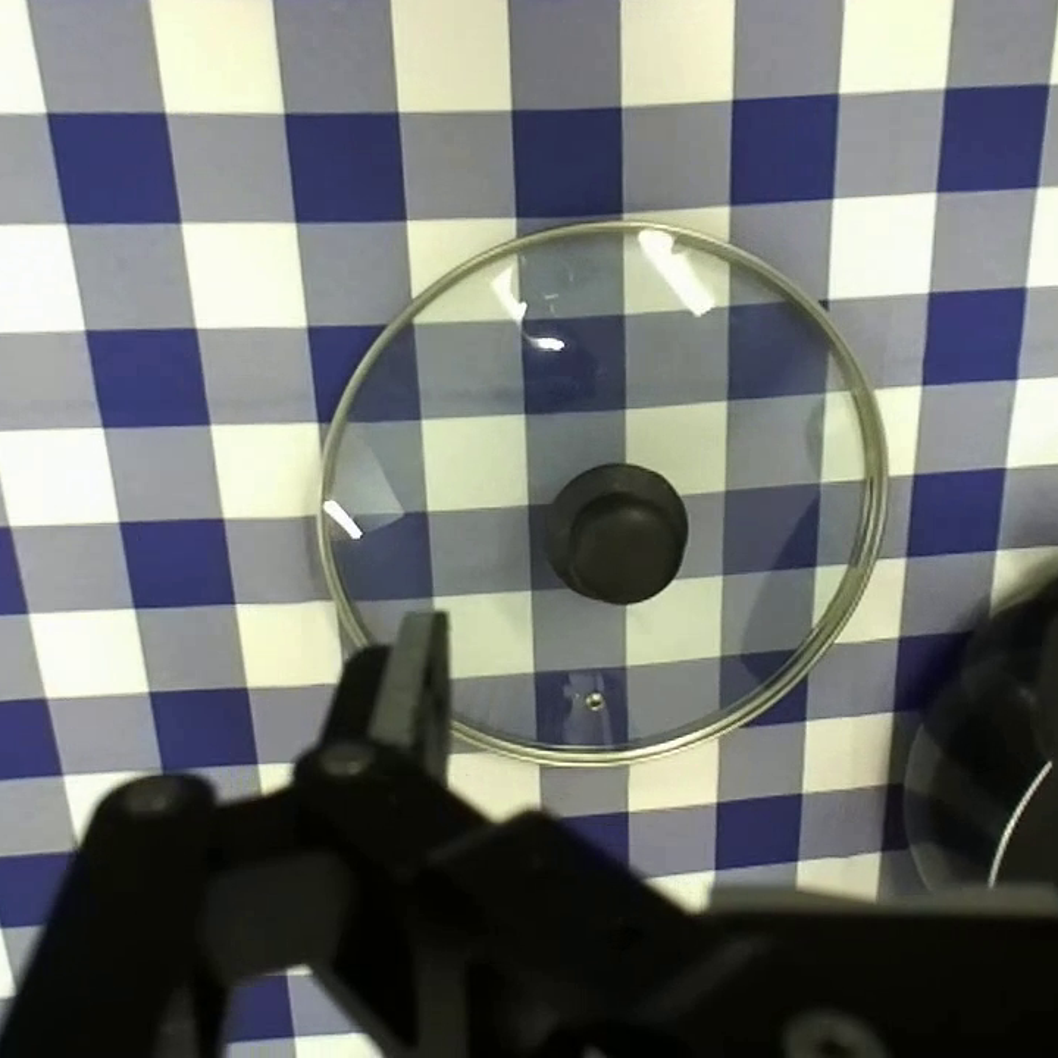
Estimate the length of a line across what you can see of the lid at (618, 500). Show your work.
Real size ≈ 25.4 cm
Edges: (406, 310), (807, 670)
Apparent size = √((807 - 406)² + (670 - 310)²) = 539 px
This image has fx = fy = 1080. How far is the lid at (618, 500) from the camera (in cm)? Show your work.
Distance from the camera = focal length × real size / apparent size = 1080 × 25.4 / 539 = 50.9 cm
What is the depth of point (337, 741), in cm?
11.9
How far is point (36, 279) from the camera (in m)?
0.436
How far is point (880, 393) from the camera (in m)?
0.486
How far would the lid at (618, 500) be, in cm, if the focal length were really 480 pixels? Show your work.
Distance from the camera = focal length × real size / apparent size = 480 × 25.4 / 539 = 22.6 cm
